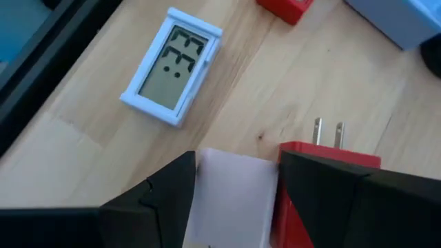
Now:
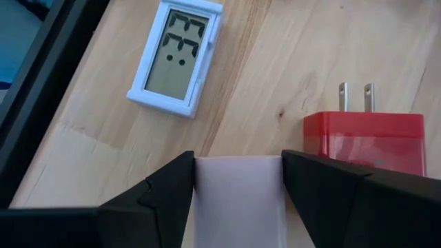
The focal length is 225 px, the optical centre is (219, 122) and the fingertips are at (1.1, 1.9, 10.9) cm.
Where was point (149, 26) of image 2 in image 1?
[152, 37]
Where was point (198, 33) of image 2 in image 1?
[197, 51]
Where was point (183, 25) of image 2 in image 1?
[184, 41]
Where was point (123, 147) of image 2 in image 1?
[108, 146]
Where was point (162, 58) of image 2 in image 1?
[159, 68]
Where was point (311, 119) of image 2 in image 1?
[286, 146]
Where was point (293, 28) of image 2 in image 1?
[283, 61]
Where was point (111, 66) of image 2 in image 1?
[110, 67]
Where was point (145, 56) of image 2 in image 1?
[143, 64]
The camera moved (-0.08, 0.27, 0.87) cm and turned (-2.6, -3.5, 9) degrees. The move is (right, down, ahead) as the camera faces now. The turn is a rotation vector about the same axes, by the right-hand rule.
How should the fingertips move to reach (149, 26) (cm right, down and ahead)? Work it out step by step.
Match in image 1: (152, 37)
Lens distortion: small
Without the rotation = (152, 37) rotated by (2.6, 3.5, -9) degrees = (152, 37)
Disparity in y = 37 − 26 = 11 px
Pixels from centre = 37 − 122 = -85 px
Depth = (focal length × move down − pixels from centre × move ahead) ÷ disparity = (225 × 0.27 − (-85) × 0.87) ÷ 11 = (60.75 − (-73.95)) ÷ 11 = 134.7 ÷ 11 = 12.2 cm
Right of the camera = (x − centre x) × depth ÷ focal length = (149 − 219) × 12.2 ÷ 225 = -3.8 cm
Down from the camera = (y − centre y) × depth ÷ focal length = (26 − 122) × 12.2 ÷ 225 = -5.2 cm
From the fingertips = (right, down, depth) − fingertips = (-3.8, -5.2, 12.2) − (1.1, 1.9, 10.9) = (-4.9, -7.1, 1.3) cm
If I closed now, would that point be between the fingertips? no
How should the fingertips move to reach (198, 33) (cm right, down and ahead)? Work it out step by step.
Match in image 1: (197, 51)
Lens distortion: small, but there's too little parallax to triangulate reliably
Depth ≈ 11.6 cm
Right of the camera = (x − centre x) × depth ÷ focal length = (198 − 219) × 11.6 ÷ 225 = -1.1 cm
Down from the camera = (y − centre y) × depth ÷ focal length = (33 − 122) × 11.6 ÷ 225 = -4.6 cm
From the fingertips = (right, down, depth) − fingertips = (-1.1, -4.6, 11.6) − (1.1, 1.9, 10.9) = (-2.2, -6.5, 0.7) cm
If I closed now, would that point be between the fingertips? no
